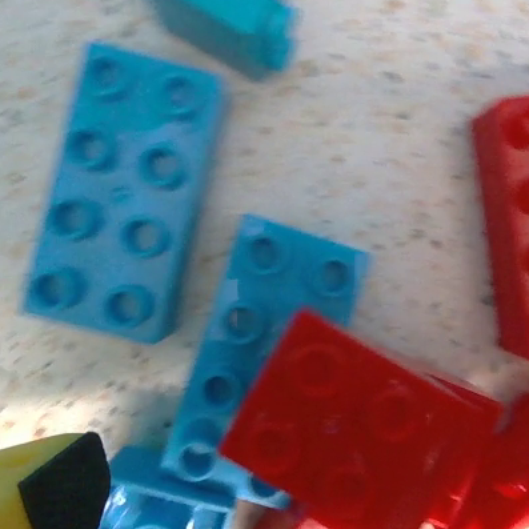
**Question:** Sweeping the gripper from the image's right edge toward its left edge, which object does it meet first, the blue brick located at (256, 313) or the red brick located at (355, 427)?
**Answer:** the red brick

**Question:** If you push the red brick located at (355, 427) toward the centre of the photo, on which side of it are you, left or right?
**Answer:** right

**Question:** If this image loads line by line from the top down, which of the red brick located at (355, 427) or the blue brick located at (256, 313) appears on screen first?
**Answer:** the blue brick

